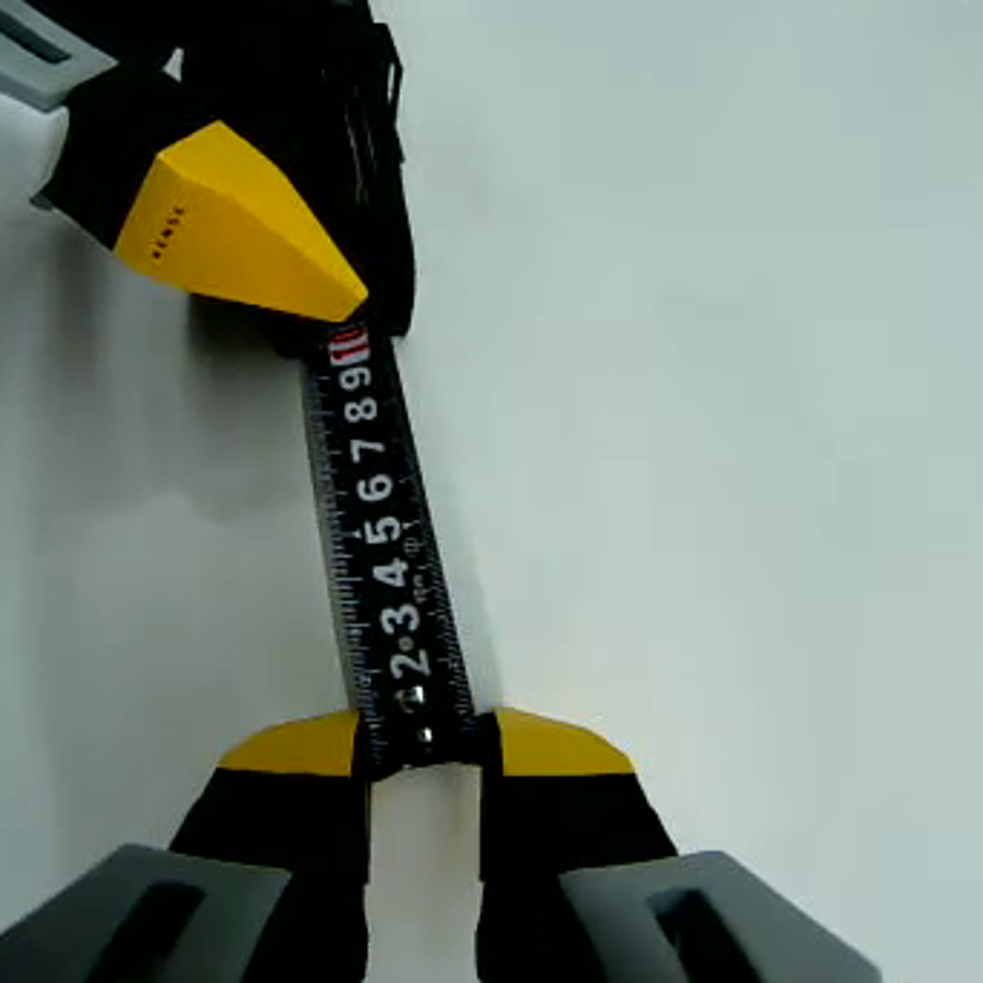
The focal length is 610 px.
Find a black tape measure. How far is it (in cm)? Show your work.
Pixel: (400, 642)
Edge pixels: (329, 559), (436, 537)
Size in the image = √((436 − 329)² + (559 − 537)²) = 109 px
True size ≈ 2.1 cm
Depth = focal length × true size / size in the image = 610 × 2.1 / 109 = 11.8 cm
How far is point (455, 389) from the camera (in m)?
0.157
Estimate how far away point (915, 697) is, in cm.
11.3
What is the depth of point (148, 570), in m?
0.143
